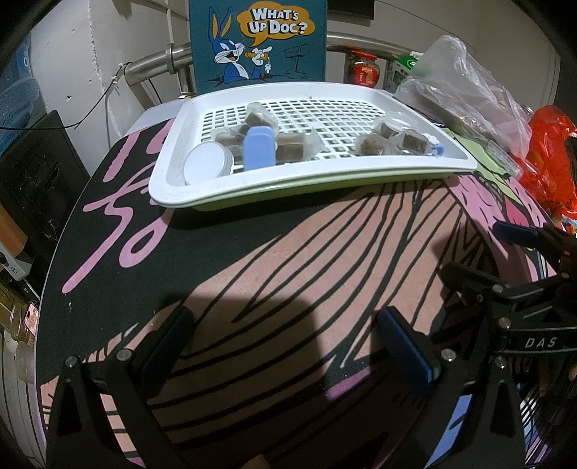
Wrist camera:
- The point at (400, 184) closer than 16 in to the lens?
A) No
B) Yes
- B
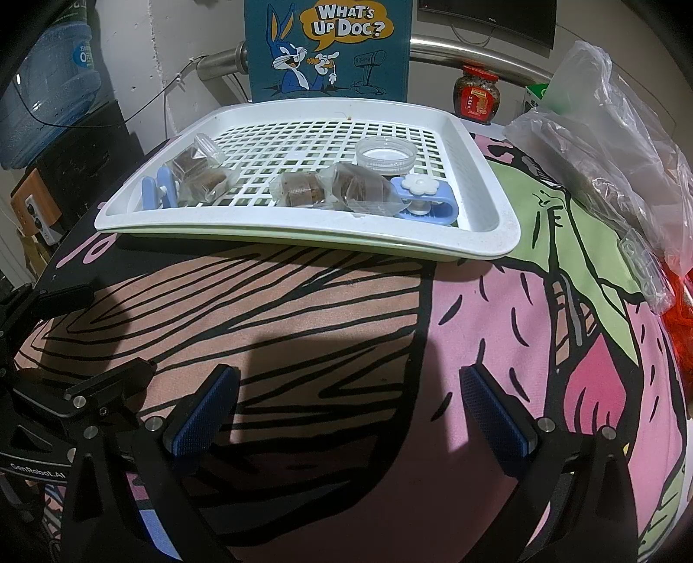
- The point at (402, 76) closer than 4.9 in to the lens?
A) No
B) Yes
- A
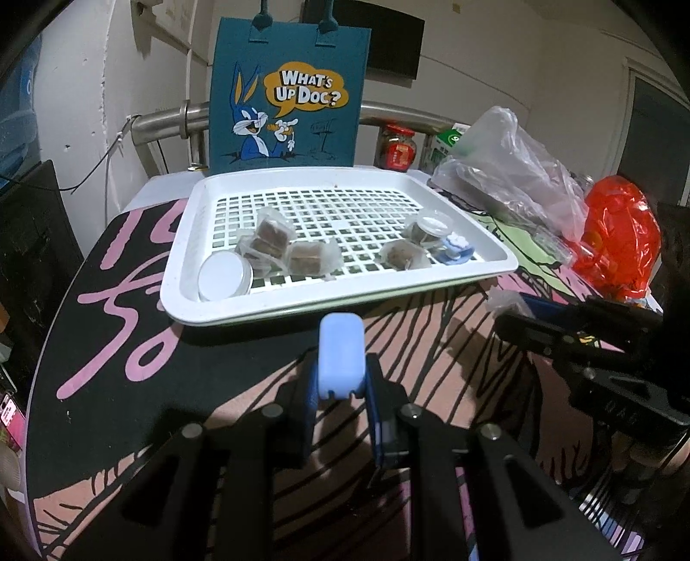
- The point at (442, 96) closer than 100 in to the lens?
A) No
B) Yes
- B
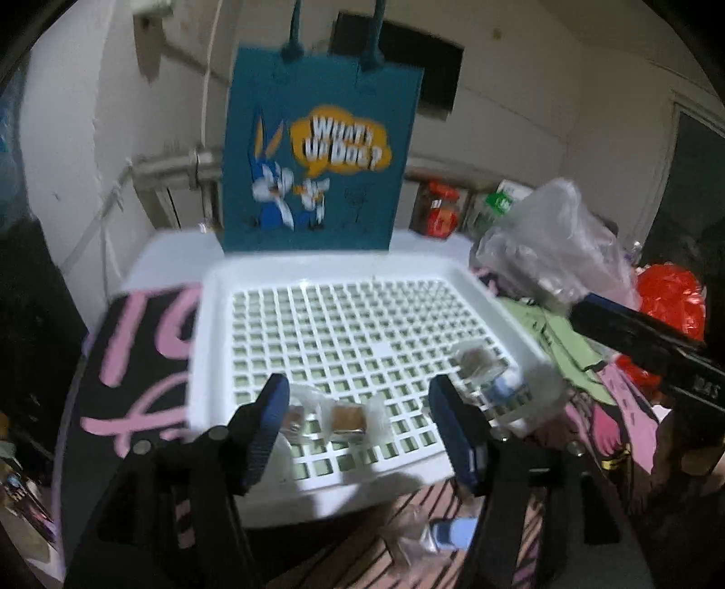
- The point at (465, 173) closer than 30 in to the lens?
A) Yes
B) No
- A
